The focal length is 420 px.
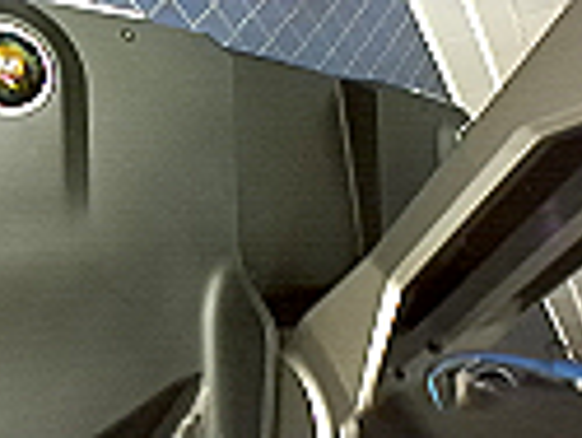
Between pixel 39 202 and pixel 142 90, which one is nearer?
pixel 39 202

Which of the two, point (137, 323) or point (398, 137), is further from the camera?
point (398, 137)

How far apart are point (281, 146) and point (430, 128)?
216 mm

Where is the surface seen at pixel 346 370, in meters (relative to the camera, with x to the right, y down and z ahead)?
(0.038, 0.105, 0.292)

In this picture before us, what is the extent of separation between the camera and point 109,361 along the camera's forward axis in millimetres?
276

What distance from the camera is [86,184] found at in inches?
10.61

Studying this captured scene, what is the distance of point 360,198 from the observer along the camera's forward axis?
0.50m

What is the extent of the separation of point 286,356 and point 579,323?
1.75 meters

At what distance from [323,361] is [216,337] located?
8.5 centimetres

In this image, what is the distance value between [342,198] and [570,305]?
1.51 metres

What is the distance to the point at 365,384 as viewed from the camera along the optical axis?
0.927 feet

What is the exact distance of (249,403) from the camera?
0.32 m

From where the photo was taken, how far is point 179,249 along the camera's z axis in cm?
31.3

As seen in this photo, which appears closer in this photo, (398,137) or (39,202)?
(39,202)

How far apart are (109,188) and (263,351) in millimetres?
164

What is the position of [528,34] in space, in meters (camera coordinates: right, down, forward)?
(0.475, -0.370, 0.891)

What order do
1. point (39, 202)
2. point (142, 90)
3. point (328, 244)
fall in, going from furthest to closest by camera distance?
point (328, 244), point (142, 90), point (39, 202)

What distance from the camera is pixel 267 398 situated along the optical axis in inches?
12.38

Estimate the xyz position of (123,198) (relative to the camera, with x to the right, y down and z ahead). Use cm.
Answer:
(-11.9, -1.5, 28.7)

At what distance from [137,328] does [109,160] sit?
121 mm

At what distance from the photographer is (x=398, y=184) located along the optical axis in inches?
19.75

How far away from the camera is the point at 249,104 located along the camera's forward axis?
0.42 m

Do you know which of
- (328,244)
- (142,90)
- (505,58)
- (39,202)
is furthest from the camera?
(505,58)
